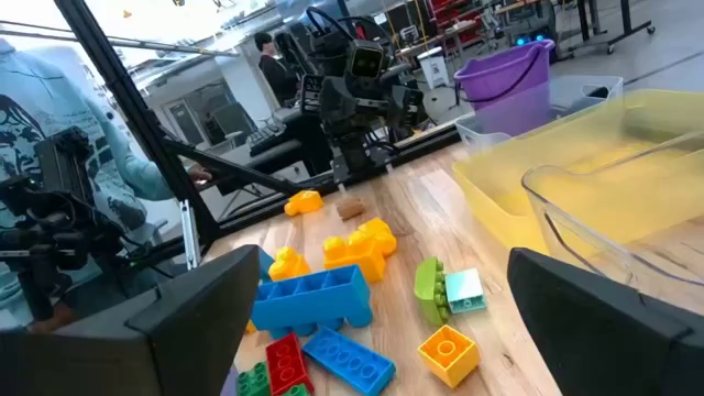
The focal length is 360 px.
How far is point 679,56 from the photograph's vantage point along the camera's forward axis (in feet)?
9.698

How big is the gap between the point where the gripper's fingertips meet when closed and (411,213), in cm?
43.0

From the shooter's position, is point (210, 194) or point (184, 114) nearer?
point (210, 194)

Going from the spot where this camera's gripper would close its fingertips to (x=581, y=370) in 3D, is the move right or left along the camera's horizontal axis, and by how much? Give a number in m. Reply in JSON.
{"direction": "right", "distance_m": 0.040}

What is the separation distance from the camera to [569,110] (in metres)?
0.600

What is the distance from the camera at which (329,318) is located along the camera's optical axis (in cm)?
35.5

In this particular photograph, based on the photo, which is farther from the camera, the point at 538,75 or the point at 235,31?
the point at 235,31

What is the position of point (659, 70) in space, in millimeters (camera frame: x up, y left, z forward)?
(1038, -2488, 2866)

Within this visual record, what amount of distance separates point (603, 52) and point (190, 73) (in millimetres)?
4631

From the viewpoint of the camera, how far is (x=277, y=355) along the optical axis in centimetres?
33.3

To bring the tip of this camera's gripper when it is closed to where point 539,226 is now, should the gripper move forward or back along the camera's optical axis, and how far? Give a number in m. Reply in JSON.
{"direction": "forward", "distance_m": 0.178}

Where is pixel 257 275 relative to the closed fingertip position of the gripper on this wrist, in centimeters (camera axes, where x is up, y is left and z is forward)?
(-0.4, 3.9, -0.2)

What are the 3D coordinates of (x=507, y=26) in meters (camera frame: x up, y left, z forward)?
(2.099, -1.893, 4.322)

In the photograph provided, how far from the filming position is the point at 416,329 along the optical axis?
0.326 meters

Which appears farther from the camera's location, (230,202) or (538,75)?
(230,202)

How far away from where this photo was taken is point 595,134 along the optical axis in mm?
464

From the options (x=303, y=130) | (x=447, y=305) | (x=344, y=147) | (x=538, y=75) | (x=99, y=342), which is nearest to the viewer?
(x=99, y=342)

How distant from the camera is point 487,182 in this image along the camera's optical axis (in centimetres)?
47.1

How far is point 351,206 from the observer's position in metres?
0.601

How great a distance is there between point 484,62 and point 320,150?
624 mm

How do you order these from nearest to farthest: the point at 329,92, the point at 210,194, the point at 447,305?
the point at 447,305
the point at 329,92
the point at 210,194

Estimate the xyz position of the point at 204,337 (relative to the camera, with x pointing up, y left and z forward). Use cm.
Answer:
(-2.9, 3.1, 7.5)

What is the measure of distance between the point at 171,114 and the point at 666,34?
534.2cm

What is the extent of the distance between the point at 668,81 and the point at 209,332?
142.12 inches

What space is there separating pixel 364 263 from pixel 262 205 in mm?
468

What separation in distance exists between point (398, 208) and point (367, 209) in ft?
0.207

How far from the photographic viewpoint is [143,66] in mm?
3885
